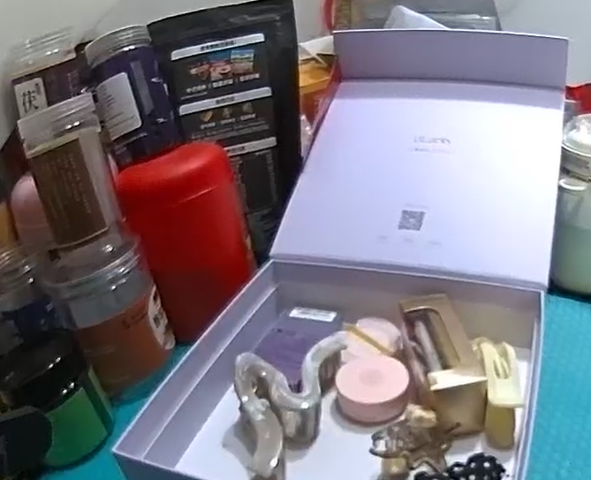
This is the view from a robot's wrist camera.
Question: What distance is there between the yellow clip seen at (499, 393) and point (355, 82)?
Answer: 35.8cm.

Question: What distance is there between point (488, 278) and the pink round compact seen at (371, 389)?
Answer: 12.2cm.

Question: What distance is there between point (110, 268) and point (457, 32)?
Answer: 36.0cm.

